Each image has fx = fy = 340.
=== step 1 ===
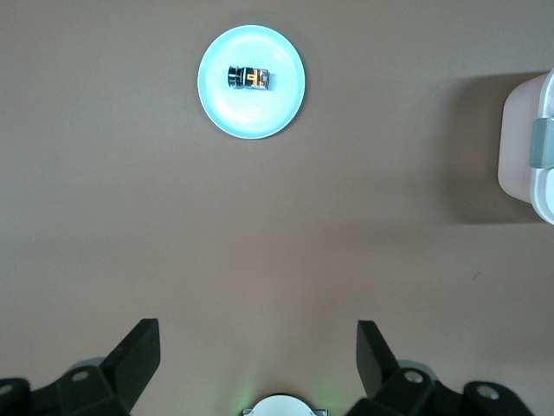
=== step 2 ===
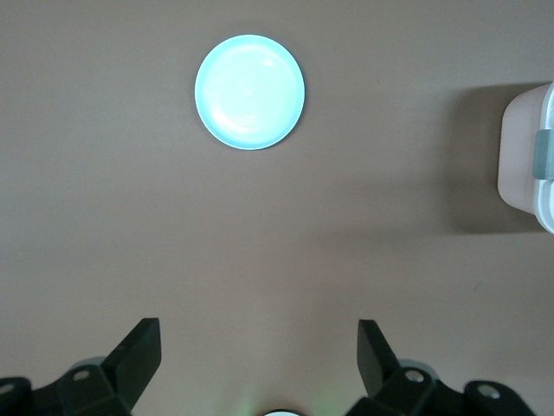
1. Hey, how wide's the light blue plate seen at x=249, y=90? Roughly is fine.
19 cm
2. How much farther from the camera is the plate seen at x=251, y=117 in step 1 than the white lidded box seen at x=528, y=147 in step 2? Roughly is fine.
11 cm
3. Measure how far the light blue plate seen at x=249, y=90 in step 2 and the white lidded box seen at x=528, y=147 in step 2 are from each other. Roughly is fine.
44 cm
